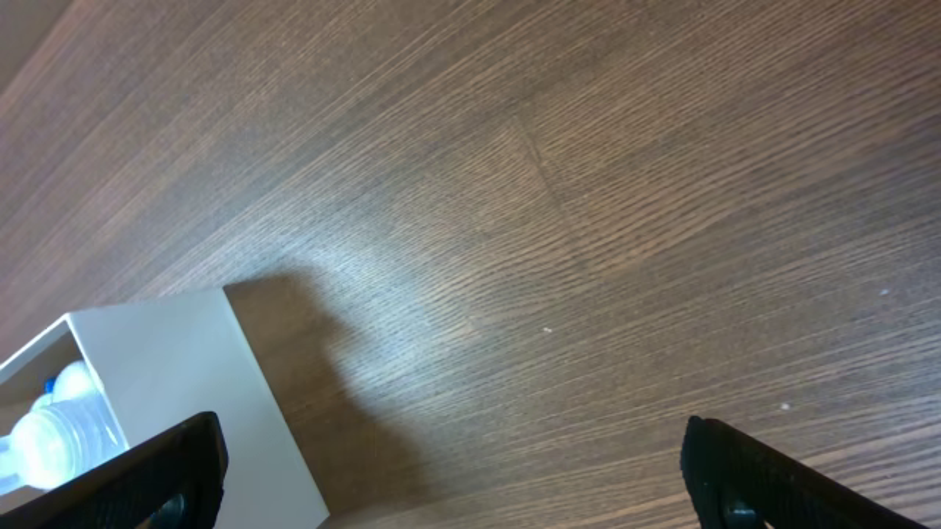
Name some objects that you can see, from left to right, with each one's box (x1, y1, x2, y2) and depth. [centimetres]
1. white box: [0, 288, 328, 529]; 28.6 cm
2. clear plastic bottle: [0, 391, 125, 494]; 24.1 cm

